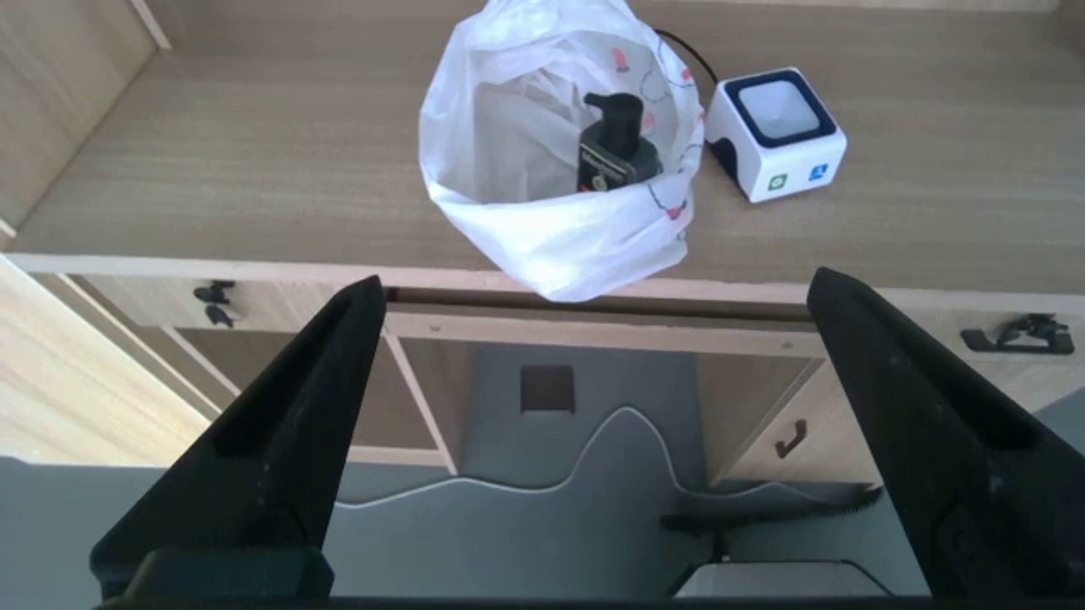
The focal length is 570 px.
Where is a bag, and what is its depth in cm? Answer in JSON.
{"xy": [560, 153], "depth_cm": 57.6}
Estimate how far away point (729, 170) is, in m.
0.562
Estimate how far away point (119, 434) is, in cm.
92.5
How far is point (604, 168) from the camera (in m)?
0.457
